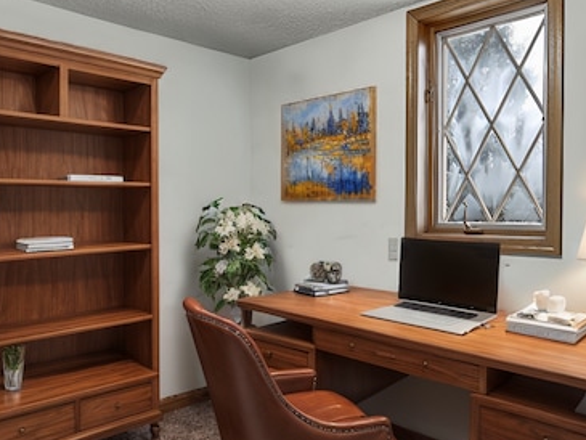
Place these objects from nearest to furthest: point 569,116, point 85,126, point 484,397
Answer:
point 484,397 → point 569,116 → point 85,126

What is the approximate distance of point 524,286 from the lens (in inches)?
89.7

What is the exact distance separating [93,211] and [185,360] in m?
1.19

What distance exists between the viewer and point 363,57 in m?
2.92

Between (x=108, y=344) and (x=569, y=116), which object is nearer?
(x=569, y=116)

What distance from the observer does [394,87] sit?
2769 millimetres

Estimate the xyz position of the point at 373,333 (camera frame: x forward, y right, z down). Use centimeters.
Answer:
(200, 33, 47)

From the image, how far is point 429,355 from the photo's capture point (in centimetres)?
186

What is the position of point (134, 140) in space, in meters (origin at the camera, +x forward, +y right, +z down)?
(2.94, -0.95, -0.48)

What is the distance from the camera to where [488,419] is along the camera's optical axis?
170 centimetres

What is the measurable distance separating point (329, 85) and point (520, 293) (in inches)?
67.2

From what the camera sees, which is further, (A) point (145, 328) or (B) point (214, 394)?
(A) point (145, 328)

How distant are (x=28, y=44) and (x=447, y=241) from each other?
7.25 ft

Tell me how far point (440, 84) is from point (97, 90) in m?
2.02

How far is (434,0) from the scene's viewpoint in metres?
2.57

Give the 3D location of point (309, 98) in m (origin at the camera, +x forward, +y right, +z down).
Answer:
(3.26, 0.11, -0.82)

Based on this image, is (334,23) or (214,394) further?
(334,23)

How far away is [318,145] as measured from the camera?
3.19 meters

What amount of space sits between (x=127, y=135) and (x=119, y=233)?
61 centimetres

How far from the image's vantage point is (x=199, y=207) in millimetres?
3442

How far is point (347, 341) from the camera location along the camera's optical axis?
2147 millimetres

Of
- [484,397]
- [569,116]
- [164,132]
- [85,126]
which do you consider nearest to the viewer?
[484,397]

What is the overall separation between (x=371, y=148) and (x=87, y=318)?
1.90 meters
